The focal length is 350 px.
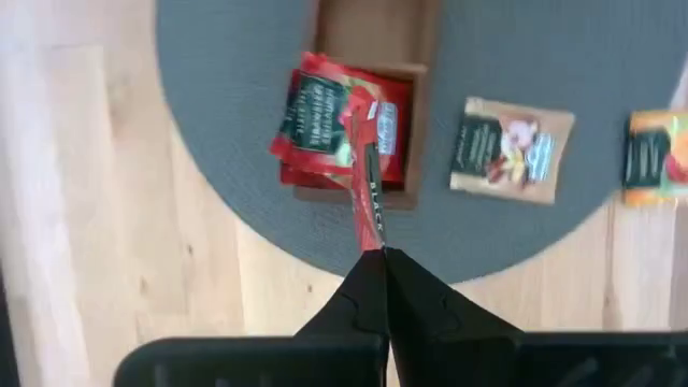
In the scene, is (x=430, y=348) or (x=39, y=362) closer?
(x=430, y=348)

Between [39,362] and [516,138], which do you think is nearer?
[516,138]

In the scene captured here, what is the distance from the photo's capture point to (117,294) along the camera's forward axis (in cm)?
28.4

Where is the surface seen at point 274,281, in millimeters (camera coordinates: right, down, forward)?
(-57, 66, 274)

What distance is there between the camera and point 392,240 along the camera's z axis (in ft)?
0.864

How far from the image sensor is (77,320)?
28.9cm

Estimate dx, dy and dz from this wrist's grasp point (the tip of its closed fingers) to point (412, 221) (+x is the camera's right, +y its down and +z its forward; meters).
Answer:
(0.039, -0.001, 0.151)

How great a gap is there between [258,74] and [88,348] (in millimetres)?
270

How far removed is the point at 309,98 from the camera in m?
0.196

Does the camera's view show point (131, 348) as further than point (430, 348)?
Yes

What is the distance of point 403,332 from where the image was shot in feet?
0.256

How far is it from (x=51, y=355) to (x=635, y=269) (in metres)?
0.476

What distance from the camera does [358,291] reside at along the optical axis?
0.074 m

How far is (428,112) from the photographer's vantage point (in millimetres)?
250

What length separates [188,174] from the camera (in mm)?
268

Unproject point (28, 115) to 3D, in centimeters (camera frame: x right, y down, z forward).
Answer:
(-24.9, -6.4, 26.9)

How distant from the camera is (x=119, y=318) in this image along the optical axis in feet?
0.941

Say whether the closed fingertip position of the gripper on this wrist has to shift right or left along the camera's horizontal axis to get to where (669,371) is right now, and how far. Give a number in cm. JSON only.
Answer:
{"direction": "right", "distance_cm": 2.2}

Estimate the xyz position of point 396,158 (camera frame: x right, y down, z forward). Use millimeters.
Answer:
(30, -24, 212)

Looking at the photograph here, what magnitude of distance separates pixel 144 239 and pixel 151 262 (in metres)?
0.020

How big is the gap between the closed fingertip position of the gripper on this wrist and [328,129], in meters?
0.109

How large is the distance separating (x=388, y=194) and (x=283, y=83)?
0.119 metres

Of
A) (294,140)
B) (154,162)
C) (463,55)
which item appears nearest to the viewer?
(294,140)

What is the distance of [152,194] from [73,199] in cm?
6.6

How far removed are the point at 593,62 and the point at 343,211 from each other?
0.670ft

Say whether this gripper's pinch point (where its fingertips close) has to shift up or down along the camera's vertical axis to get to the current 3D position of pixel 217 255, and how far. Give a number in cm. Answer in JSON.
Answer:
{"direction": "down", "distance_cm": 2.7}

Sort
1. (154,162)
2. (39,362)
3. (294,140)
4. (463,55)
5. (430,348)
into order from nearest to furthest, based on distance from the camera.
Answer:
(430,348) → (294,140) → (463,55) → (154,162) → (39,362)
